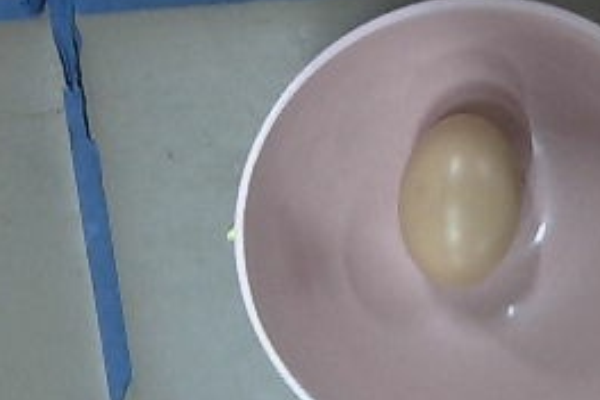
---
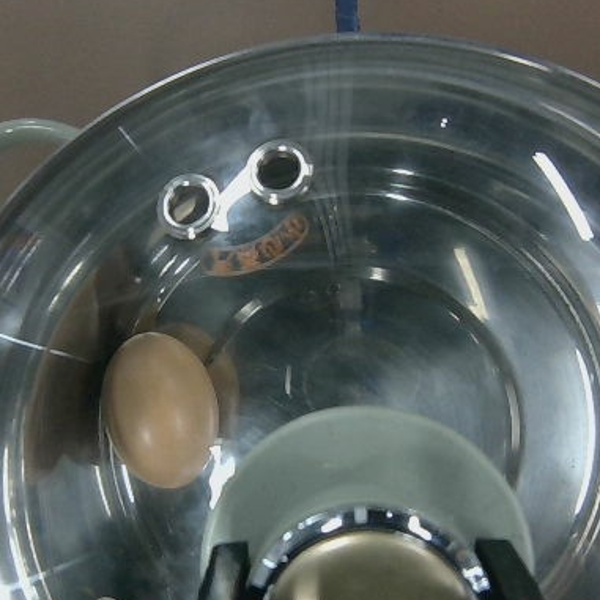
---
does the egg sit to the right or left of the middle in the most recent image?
Left

